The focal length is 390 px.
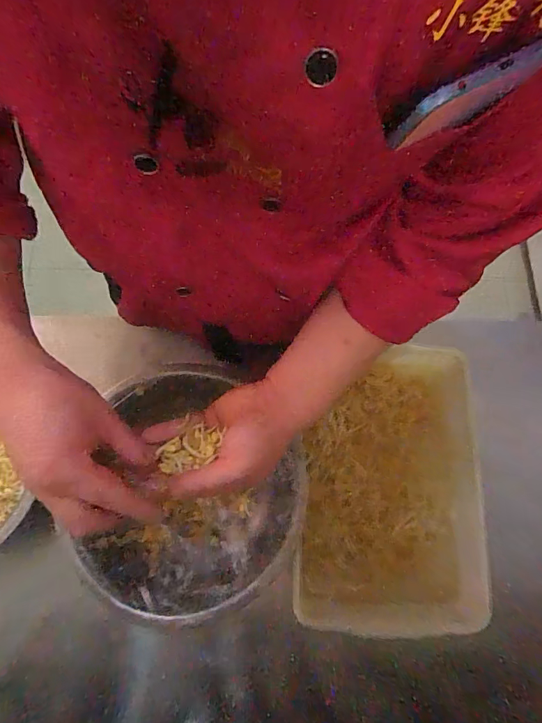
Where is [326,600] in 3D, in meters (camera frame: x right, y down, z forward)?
(0.065, 0.282, 0.463)

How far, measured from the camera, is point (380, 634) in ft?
1.46

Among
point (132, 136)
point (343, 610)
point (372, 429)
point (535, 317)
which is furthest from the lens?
point (372, 429)

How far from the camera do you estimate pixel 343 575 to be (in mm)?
478

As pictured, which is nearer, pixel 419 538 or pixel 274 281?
pixel 274 281

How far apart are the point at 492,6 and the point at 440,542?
0.50 meters

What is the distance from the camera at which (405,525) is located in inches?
19.62

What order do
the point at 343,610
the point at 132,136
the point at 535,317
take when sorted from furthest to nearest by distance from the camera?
1. the point at 343,610
2. the point at 535,317
3. the point at 132,136

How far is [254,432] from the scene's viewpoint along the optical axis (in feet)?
1.20

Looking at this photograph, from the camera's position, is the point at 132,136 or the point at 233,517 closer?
the point at 132,136

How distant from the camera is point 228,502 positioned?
1.641 ft

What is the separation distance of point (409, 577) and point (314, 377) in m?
0.29

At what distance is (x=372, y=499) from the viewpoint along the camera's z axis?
51.4 centimetres

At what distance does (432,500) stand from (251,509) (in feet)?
0.77

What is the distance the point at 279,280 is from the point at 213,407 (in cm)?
13.8

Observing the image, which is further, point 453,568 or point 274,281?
point 453,568

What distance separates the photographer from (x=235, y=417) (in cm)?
36.6

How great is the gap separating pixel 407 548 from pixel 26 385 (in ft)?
1.49

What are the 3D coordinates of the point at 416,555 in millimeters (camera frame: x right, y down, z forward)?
(178, 237, 479)

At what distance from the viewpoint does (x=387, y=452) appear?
0.53m

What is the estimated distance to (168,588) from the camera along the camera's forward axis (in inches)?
16.69

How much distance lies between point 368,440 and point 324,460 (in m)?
0.07

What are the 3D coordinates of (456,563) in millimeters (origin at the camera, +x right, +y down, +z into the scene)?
(220, 240, 465)
